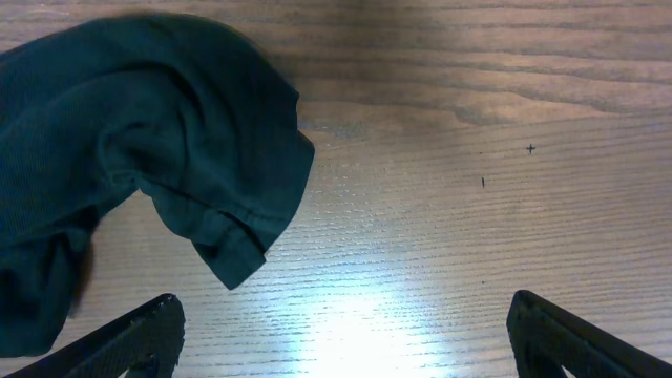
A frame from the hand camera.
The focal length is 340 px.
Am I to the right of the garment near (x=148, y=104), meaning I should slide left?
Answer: Yes.
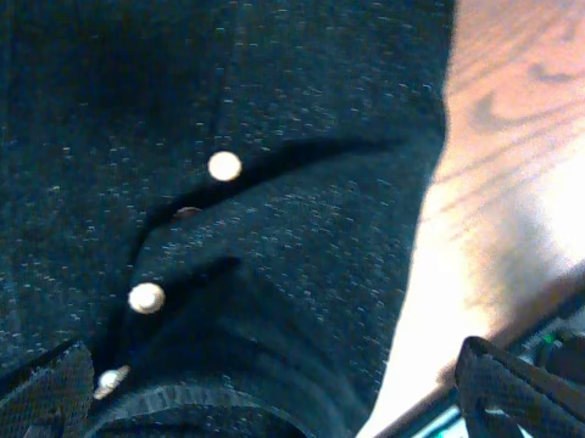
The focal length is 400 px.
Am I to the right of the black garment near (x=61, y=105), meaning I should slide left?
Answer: Yes.
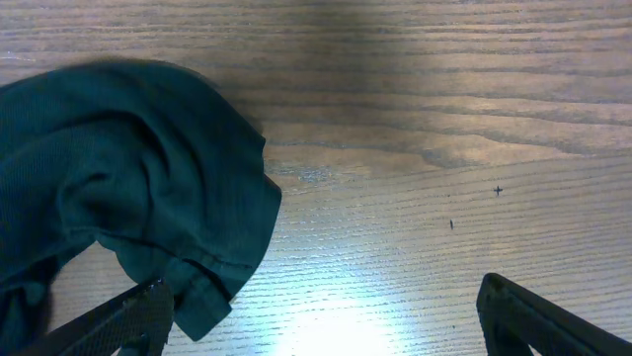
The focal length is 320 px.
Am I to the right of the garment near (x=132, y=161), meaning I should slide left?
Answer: Yes.
